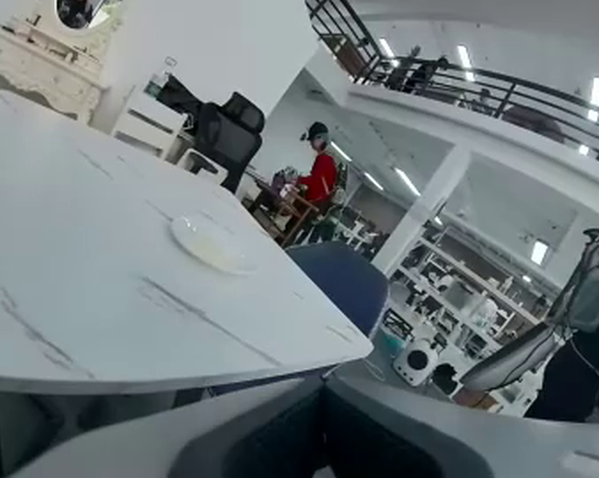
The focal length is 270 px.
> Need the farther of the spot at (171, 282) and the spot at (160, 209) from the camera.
The more distant is the spot at (160, 209).
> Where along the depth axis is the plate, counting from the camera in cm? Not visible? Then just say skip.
It's roughly 42.2 centimetres from the lens.
